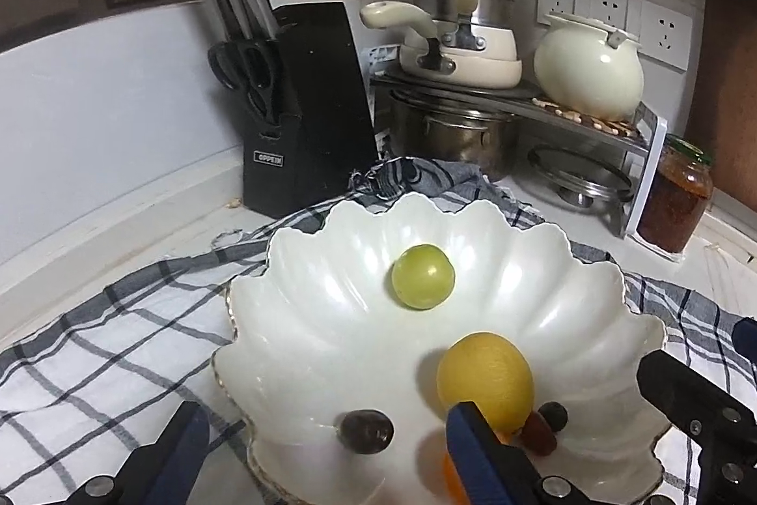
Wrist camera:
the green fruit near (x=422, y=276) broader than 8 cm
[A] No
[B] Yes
A
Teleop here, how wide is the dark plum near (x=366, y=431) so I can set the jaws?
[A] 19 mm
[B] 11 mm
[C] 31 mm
C
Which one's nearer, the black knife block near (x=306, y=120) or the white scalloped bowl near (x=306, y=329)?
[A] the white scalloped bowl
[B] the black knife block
A
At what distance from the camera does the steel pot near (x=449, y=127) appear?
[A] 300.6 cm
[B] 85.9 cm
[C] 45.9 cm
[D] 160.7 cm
C
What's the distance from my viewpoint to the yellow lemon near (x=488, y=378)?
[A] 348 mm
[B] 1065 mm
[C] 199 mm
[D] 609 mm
C
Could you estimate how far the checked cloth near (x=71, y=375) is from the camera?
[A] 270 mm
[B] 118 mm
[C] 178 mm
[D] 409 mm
A
